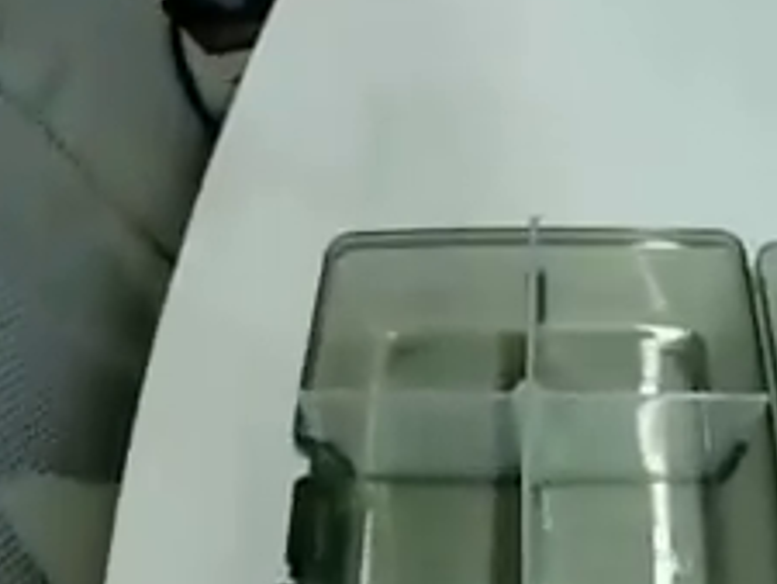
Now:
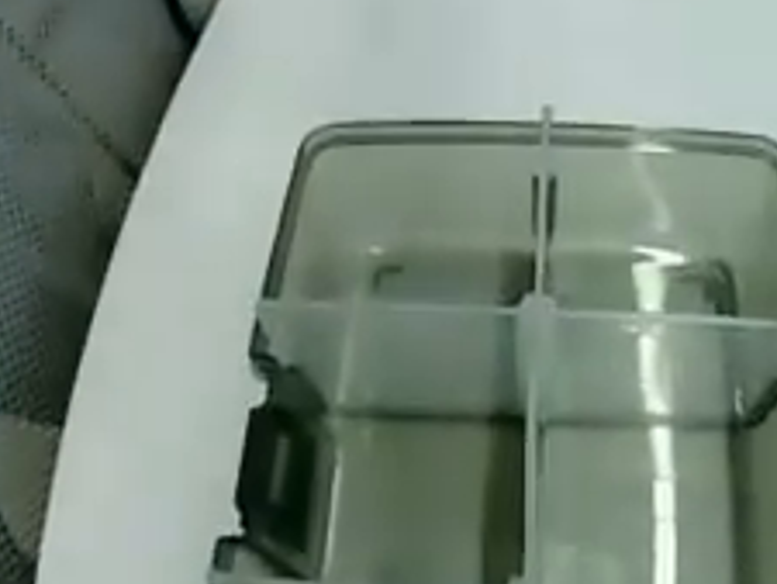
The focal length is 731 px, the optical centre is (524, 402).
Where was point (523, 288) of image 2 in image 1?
[516, 373]
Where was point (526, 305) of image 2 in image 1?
[519, 391]
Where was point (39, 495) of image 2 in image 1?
[95, 549]
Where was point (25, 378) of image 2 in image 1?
[71, 439]
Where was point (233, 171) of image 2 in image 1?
[258, 258]
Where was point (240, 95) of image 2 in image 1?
[260, 185]
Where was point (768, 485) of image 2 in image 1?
[732, 530]
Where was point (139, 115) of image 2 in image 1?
[165, 199]
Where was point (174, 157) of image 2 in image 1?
[202, 247]
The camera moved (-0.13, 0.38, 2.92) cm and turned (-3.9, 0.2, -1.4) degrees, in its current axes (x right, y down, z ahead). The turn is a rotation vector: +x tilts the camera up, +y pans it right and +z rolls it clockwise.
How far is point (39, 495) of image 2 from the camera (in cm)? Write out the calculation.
Match in image 1: (95, 549)
Lens distortion: too large to triangulate
Estimated depth ≈ 19.5 cm
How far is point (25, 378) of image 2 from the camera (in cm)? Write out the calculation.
Match in image 1: (71, 439)
Lens distortion: too large to triangulate
Estimated depth ≈ 20.3 cm
